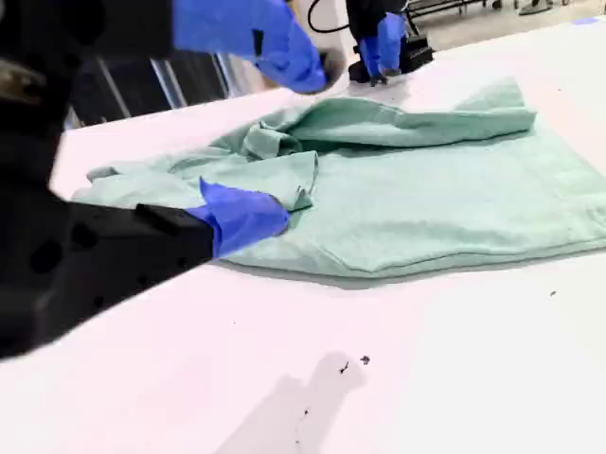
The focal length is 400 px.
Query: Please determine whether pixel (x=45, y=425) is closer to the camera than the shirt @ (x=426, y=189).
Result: Yes.
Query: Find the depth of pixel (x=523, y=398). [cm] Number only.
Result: 11.0
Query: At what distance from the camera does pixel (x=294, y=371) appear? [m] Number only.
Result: 0.137
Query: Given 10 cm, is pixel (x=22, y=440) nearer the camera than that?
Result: No.
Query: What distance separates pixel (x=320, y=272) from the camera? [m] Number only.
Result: 0.183
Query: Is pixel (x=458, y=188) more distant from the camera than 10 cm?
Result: Yes.
